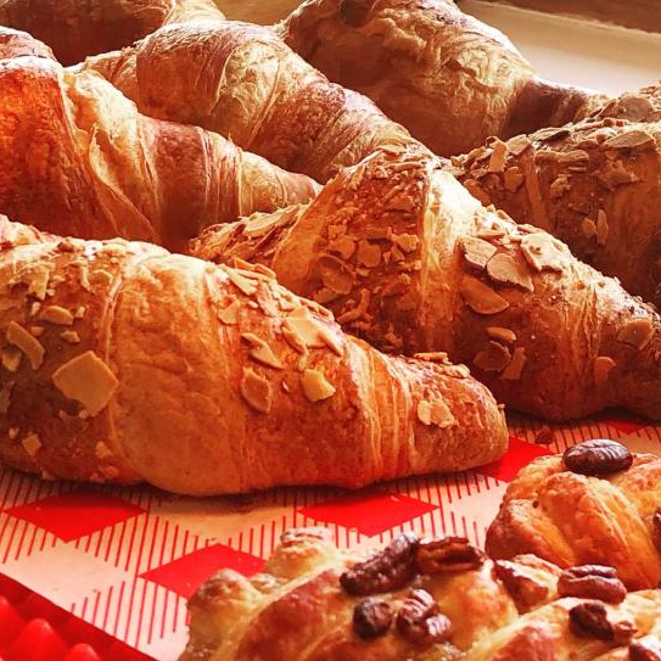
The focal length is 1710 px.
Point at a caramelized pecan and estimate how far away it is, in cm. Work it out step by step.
Pixel: (382, 569)
Opposite edges: (345, 591), (418, 545)
Apparent size = √((418 − 345)² + (591 − 545)²) = 86 px
Actual size ≈ 1.9 cm
Distance = focal length × actual size ÷ apparent size = 1710 × 1.9 ÷ 86 = 37.8 cm
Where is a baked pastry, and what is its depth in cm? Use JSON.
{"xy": [469, 292], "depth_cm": 54.9}
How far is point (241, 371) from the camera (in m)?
0.491
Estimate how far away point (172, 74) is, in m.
0.686
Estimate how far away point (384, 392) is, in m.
0.512
